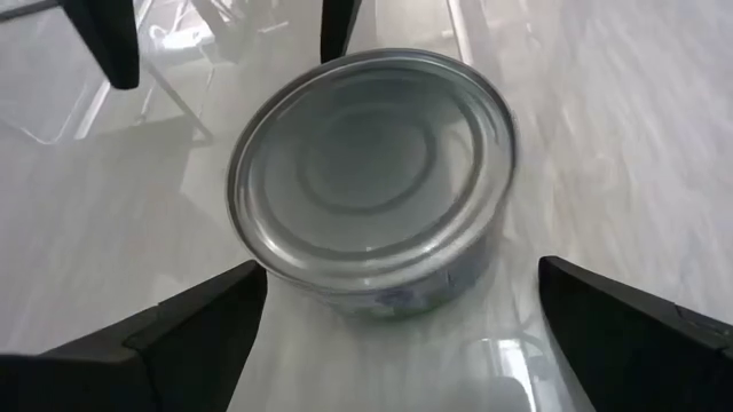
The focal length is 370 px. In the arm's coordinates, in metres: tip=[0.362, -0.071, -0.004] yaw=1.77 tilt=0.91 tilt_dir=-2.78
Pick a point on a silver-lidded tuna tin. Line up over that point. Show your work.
Silver-lidded tuna tin: pixel (352, 120)
Going straight down, the gripper lands at: (405, 280)
Offset right in the image ≈ -0.009 m
Offset up in the image ≈ 0.036 m
Image right, in the arm's axes = (cos(yaw), sin(yaw)) = (cos(1.77), sin(1.77)) = (-0.198, 0.980)
Image up, in the arm's axes = (-sin(yaw), cos(yaw)) = (-0.980, -0.198)
Move = offset right × image right + offset up × image up = -0.009 × (-0.198, 0.980) + 0.036 × (-0.980, -0.198) = (-0.033, -0.016) m
Target = tip + move = (0.362, -0.071) + (-0.033, -0.016) = (0.329, -0.087) m
Distance to move = √((-0.033)² + (-0.016)²) = 0.037 m
Lined up to begin with (within 0.02 m)? 0.037 ≥ 0.02, so no
